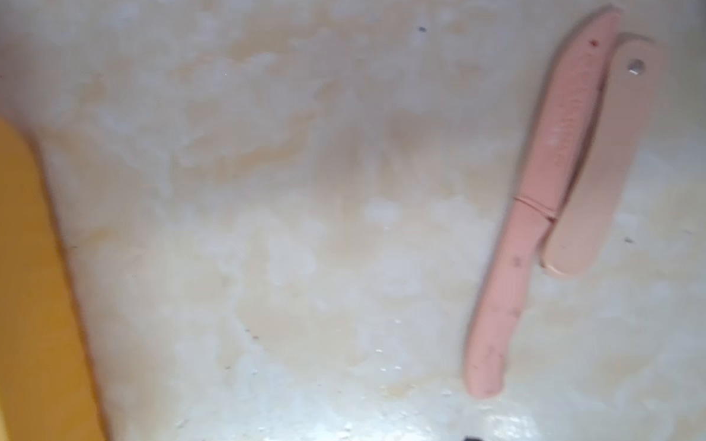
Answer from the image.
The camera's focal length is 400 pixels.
**Question:** Give the pixel coordinates of a paler strip.
**Answer:** (602, 157)

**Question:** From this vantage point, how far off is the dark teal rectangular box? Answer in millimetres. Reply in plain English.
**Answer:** I don't see any dark teal rectangular box in this image.

